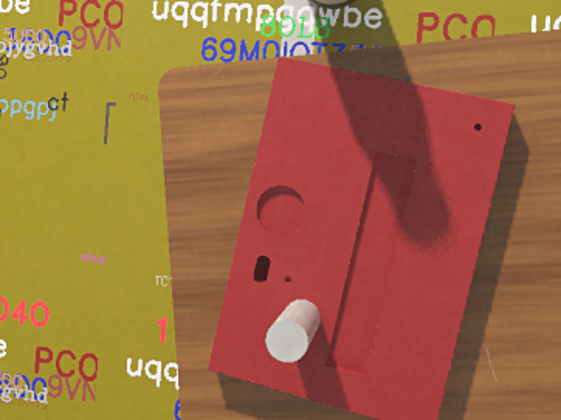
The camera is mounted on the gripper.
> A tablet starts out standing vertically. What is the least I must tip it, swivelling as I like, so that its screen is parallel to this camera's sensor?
80°
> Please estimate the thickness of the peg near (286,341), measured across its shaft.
2 cm
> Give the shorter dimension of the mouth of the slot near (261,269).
1 cm
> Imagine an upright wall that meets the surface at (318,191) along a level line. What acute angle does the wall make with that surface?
90°
